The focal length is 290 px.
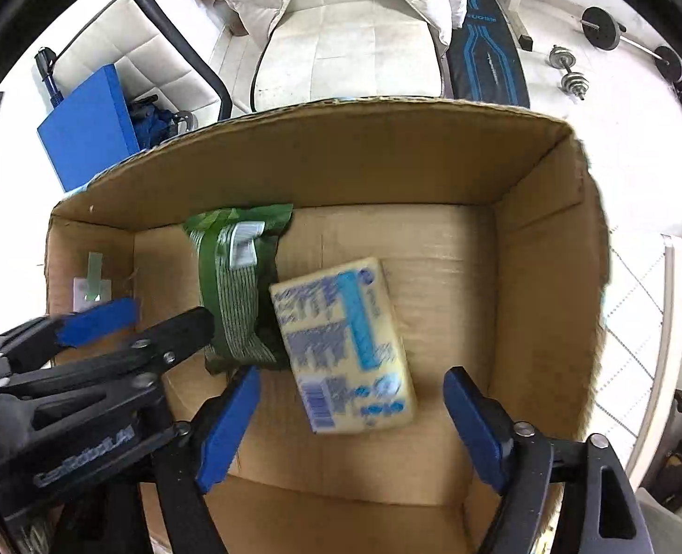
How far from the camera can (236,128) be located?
3.81 inches

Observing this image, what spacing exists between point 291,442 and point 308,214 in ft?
0.58

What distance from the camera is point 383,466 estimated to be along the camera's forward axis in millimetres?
187

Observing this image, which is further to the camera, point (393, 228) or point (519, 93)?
point (519, 93)

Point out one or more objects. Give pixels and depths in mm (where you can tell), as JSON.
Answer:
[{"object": "box", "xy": [543, 279], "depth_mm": 111}, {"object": "tissue pack", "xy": [348, 344], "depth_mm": 144}, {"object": "green bag", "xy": [236, 288], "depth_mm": 164}, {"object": "patterned tabletop", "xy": [633, 349]}]

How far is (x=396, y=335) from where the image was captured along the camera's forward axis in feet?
0.48

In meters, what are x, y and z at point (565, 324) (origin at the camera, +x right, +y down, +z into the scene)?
(0.091, 0.018, 0.090)

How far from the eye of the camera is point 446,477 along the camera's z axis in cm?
17.6

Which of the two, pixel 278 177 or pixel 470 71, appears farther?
pixel 470 71

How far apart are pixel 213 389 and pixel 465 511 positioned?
0.772 feet

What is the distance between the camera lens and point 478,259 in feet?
0.58

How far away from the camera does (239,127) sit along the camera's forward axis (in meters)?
0.10

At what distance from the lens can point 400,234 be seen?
0.19 m

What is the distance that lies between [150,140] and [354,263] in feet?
2.37

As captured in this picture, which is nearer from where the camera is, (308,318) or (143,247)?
(308,318)

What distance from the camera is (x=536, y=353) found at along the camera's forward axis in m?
0.11

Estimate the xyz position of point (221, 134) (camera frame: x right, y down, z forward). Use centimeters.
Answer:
(-4.8, -5.8, 9.9)

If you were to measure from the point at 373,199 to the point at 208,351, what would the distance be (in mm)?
151
